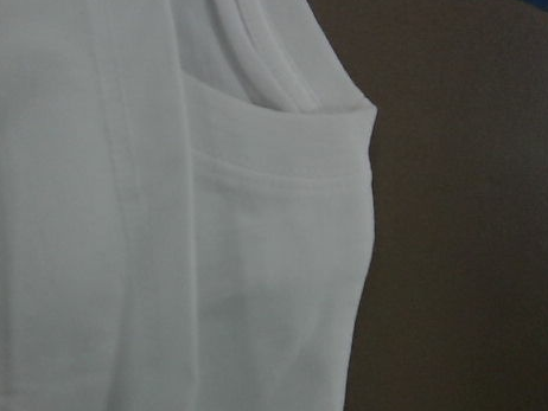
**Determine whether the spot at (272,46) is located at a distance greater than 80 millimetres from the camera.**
Yes

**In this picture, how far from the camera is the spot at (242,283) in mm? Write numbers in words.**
One hundred sixty-five millimetres

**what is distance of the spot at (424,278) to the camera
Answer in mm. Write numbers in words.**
Two hundred seven millimetres

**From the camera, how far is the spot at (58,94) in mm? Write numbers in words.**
One hundred forty millimetres

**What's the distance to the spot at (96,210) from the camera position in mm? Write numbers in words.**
One hundred forty-two millimetres

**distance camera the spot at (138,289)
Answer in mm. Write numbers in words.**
One hundred forty-eight millimetres

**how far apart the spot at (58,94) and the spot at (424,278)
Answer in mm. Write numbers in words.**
One hundred forty-two millimetres

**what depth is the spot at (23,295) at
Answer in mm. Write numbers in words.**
One hundred thirty-three millimetres

